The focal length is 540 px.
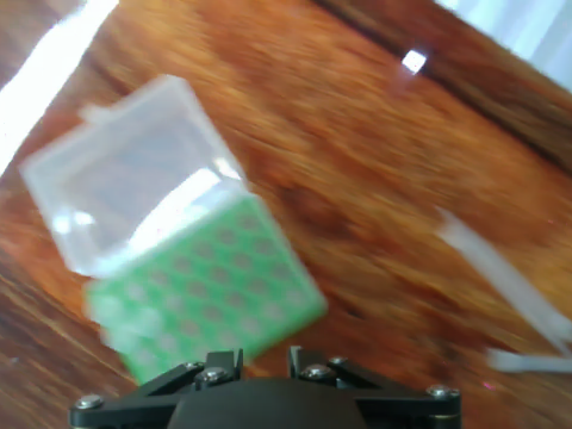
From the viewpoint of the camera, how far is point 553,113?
0.481 m

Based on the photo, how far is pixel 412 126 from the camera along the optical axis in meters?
0.478

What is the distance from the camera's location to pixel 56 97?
47.0 centimetres

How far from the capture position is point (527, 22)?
48.4 cm

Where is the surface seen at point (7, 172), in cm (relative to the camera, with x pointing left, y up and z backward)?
(24.3, 3.7, -46.8)

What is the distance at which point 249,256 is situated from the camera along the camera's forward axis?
1.110ft

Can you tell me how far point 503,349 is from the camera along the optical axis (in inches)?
18.68

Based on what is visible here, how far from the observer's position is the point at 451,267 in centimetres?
47.6

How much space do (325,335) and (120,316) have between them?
0.199m

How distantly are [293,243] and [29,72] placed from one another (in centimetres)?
27.7

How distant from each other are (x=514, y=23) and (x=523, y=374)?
0.309 m

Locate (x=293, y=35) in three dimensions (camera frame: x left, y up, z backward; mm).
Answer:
(-7, 159, -477)

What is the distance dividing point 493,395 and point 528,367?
3.8cm

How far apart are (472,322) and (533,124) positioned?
0.597ft

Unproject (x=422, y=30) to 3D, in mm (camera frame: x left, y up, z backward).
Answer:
(-121, 163, -480)

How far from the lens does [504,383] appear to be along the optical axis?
1.554 ft

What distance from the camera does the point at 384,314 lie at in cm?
47.3

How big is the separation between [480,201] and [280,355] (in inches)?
8.69
